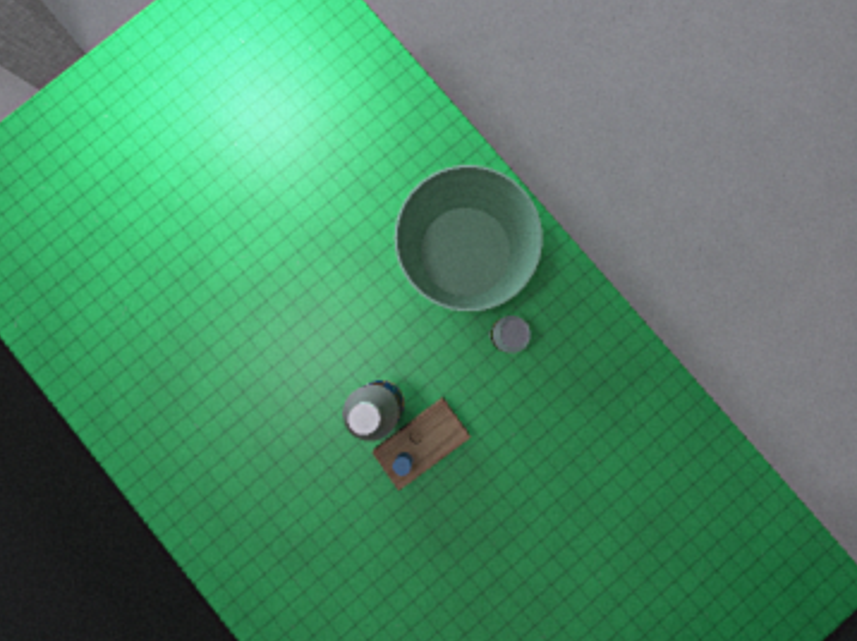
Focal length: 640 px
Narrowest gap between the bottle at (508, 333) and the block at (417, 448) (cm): 8.9
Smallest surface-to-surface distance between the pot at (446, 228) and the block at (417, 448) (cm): 11.5
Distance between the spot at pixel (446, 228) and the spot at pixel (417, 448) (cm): 27.3
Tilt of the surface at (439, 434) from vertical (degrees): 90
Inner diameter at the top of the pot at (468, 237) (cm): 15.6
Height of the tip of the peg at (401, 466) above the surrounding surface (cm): 3.8
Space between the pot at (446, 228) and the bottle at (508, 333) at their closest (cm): 2.4
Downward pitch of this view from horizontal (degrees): 87
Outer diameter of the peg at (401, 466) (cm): 2.0
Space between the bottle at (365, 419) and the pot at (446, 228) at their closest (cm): 10.7
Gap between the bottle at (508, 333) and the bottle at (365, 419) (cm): 12.7
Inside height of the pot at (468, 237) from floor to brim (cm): 10.9
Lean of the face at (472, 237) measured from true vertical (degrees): 90
